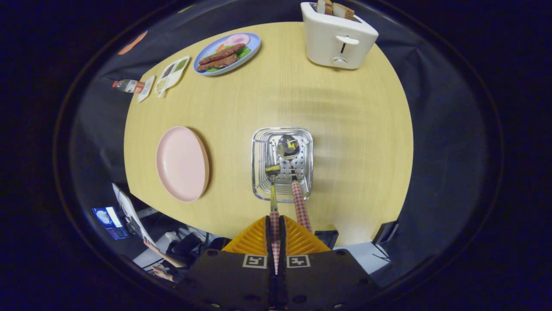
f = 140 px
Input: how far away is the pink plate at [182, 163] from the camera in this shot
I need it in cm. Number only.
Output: 30.9
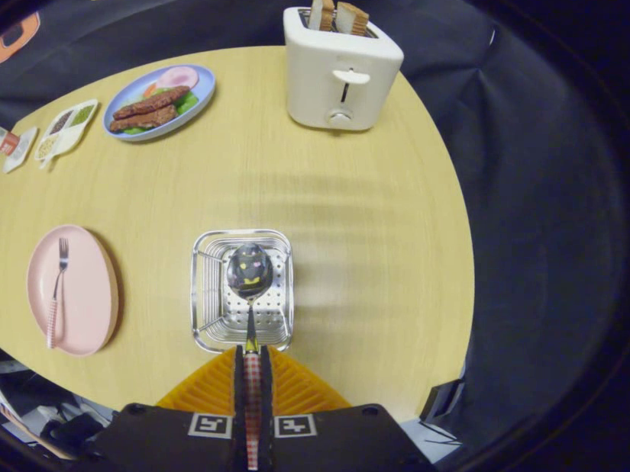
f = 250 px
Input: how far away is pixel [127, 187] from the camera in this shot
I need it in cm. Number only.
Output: 27.2
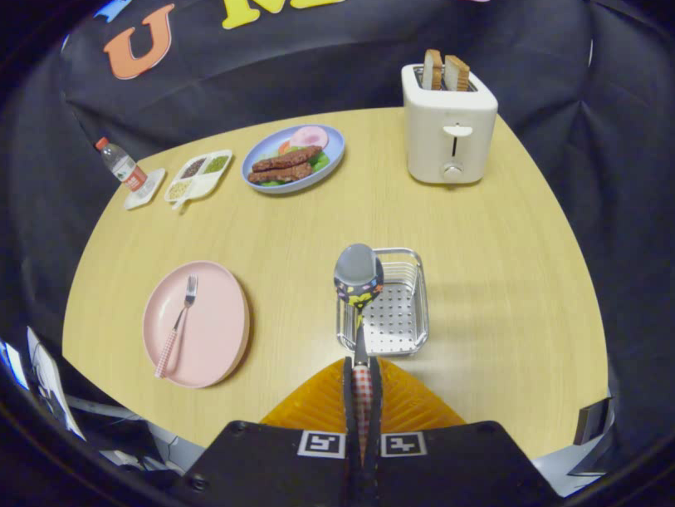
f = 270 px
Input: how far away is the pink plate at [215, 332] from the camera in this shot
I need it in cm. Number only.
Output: 33.9
